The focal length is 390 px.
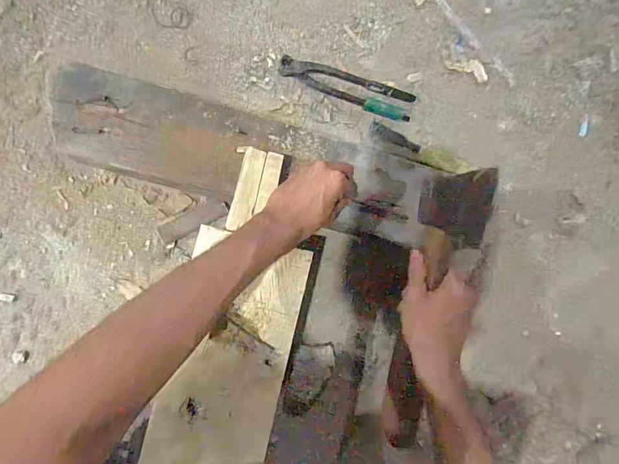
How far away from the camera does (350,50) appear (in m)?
0.618

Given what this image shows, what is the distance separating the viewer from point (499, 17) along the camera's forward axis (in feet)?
2.217

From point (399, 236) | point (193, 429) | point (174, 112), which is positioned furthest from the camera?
point (399, 236)

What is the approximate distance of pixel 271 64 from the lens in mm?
594

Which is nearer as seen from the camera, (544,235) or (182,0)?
(182,0)

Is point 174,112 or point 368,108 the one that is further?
point 368,108

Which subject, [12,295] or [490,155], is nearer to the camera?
[12,295]

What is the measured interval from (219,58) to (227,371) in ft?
1.446

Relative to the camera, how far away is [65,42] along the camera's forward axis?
20.94 inches

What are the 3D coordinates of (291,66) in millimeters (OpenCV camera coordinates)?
(-28, -248, 588)

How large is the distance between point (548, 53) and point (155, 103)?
646 millimetres

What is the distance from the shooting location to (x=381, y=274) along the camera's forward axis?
58.9cm

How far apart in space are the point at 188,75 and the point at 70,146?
0.627 feet

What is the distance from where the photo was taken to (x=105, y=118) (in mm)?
479

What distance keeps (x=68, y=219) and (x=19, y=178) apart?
3.19 inches

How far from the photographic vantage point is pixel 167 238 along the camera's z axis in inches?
21.38

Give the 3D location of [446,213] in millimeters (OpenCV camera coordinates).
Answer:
(185, -25, 540)

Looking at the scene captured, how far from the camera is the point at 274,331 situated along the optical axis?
0.456 meters

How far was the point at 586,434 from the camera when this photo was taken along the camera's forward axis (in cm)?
65.0

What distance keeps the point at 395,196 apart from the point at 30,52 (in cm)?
53.7

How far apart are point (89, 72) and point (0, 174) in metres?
0.197

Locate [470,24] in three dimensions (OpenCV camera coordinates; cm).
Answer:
(26.8, -34.7, 66.7)

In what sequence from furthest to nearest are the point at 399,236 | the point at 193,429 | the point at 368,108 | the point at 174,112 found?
the point at 368,108, the point at 399,236, the point at 174,112, the point at 193,429
